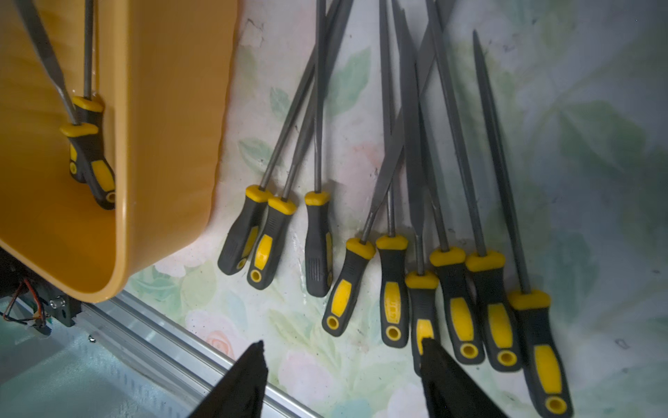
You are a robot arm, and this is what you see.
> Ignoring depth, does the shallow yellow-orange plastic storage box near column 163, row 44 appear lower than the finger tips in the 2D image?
No.
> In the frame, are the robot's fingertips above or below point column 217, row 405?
Above.
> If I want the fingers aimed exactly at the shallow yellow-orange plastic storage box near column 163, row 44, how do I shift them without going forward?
3in to the left, 4in up.
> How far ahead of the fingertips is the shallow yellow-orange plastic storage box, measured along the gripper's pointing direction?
2in.
